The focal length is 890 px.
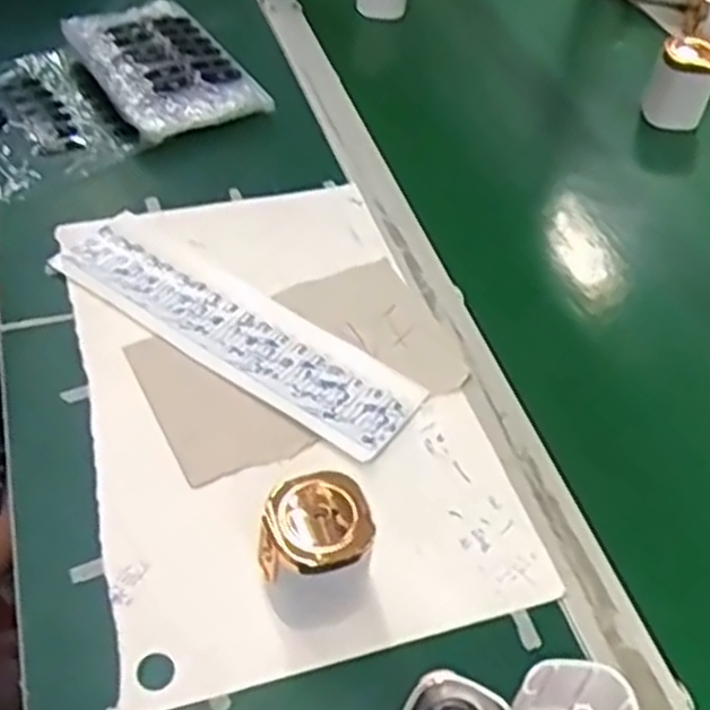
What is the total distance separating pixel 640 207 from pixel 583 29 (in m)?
0.438

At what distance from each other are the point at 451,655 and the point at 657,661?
11.8 centimetres

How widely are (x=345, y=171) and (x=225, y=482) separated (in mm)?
336

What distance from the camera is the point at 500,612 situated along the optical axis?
20.59 inches

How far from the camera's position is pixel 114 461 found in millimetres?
575

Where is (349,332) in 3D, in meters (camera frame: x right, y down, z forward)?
(-0.004, -0.016, 0.660)

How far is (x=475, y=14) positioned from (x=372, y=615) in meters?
1.069

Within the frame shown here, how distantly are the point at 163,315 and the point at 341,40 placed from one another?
1.679ft

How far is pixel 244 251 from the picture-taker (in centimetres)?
71.1

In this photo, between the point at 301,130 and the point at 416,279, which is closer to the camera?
the point at 416,279

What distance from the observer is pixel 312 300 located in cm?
68.3

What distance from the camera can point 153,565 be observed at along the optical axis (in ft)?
1.737

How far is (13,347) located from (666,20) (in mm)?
821

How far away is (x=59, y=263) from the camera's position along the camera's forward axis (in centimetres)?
69.8

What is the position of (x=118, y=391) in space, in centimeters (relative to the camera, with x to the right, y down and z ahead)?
(-16.3, 2.5, 61.5)

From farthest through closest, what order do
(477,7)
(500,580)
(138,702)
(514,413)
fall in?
(477,7) > (514,413) > (500,580) > (138,702)

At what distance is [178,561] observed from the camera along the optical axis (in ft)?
1.740

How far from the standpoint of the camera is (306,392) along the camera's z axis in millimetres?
613

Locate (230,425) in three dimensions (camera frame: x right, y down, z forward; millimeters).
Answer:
(-83, 47, 593)

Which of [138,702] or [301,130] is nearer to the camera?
[138,702]

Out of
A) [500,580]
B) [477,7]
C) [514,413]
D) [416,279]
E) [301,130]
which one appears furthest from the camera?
[477,7]

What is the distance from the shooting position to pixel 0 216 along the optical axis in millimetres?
728

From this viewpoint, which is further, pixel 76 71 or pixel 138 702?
pixel 76 71
